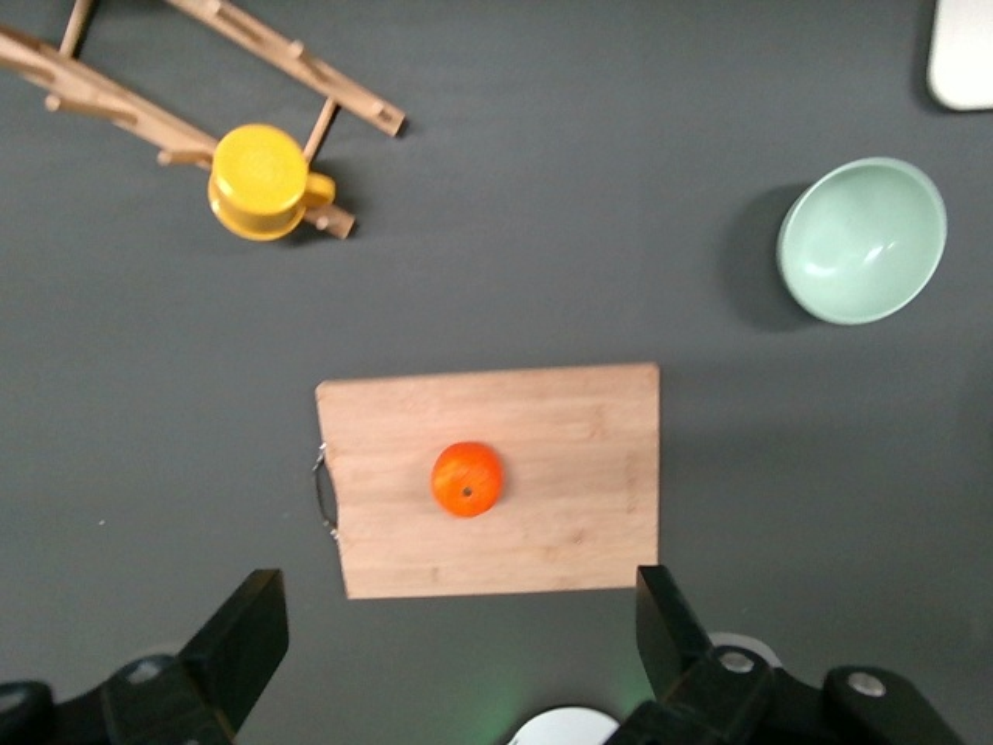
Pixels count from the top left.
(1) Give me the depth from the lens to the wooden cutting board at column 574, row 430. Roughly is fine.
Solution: Approx. 59 centimeters
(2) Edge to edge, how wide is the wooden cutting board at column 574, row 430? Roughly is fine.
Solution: Approx. 33 centimeters
